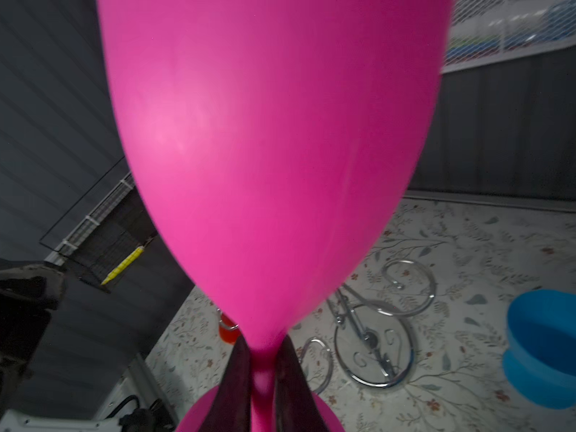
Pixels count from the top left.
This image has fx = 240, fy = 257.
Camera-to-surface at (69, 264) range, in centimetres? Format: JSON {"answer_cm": 57.7}
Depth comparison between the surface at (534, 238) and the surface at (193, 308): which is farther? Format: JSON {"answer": "surface at (193, 308)"}
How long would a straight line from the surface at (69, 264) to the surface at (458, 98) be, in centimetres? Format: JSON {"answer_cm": 93.6}
